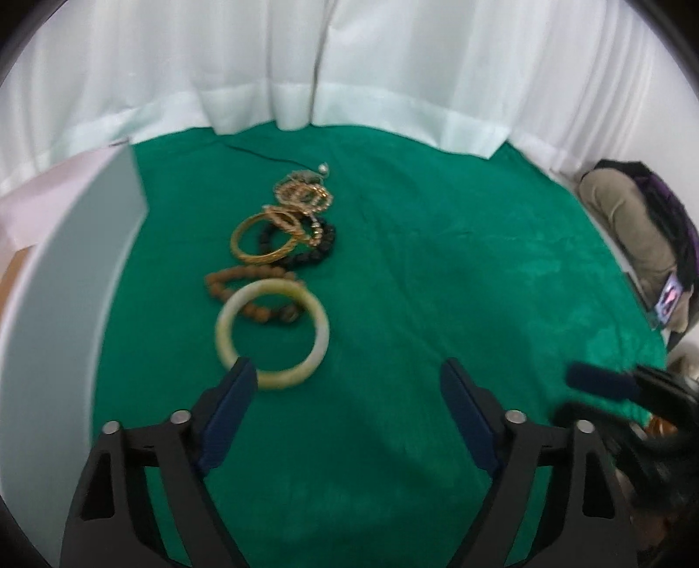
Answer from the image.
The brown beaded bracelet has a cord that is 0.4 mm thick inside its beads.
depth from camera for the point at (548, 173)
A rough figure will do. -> 66 centimeters
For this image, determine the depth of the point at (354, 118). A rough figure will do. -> 46 centimeters
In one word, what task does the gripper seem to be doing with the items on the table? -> Sorting
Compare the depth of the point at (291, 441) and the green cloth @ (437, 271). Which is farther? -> the green cloth @ (437, 271)
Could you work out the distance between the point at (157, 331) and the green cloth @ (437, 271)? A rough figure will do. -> 26 centimeters
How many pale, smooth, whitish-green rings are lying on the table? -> Just one
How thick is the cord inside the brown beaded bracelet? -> 0.4 mm
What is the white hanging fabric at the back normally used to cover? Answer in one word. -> Windows
